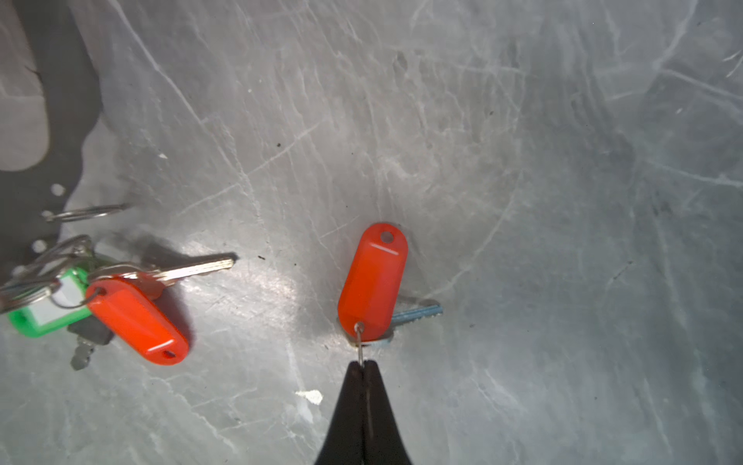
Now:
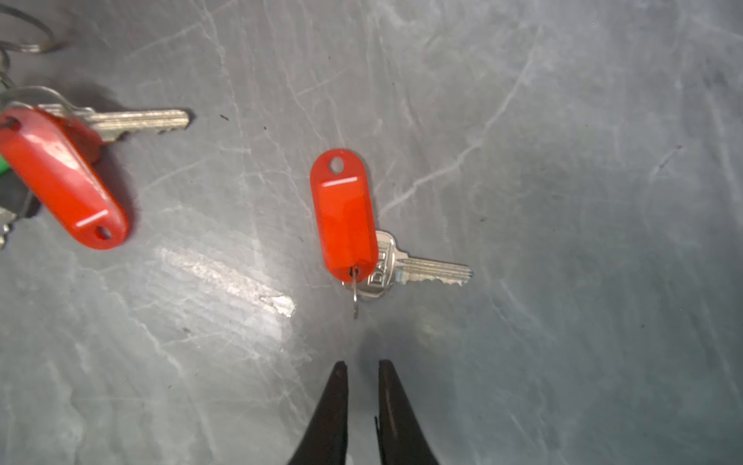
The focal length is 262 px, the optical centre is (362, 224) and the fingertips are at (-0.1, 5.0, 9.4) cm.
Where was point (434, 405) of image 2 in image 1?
[432, 463]
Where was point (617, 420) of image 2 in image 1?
out of view
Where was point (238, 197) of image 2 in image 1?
[275, 319]
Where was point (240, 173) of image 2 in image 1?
[275, 300]
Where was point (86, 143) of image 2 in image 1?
[152, 289]
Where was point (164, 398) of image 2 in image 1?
out of view
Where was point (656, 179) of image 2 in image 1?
[611, 287]
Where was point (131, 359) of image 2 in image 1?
[194, 442]
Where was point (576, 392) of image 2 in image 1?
[542, 448]
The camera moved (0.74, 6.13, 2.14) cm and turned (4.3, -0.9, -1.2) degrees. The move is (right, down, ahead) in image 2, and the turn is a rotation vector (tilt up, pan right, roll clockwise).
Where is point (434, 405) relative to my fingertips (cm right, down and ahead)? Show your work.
Same point in image 1: (432, 463)
Lens distortion: small, but non-square pixels can throw off triangulation
Depth ≈ 11.1 cm
Right of the camera ≈ 3.1 cm
Down from the camera ≈ 7.2 cm
Offset = (right, down, depth) − fingertips = (3.1, 7.2, 11.1) − (-0.1, 5.0, 9.4) = (3.2, 2.2, 1.7) cm
If I closed now, would that point be between the fingertips? no
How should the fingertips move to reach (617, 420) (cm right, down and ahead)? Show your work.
Same point in image 1: out of view, so can't triangulate
Depth ≈ 11.5 cm
Right of the camera ≈ 11.2 cm
Down from the camera ≈ 8.1 cm
Offset = (right, down, depth) − fingertips = (11.2, 8.1, 11.5) − (-0.1, 5.0, 9.4) = (11.3, 3.1, 2.1) cm
If I closed now, would that point be between the fingertips? no
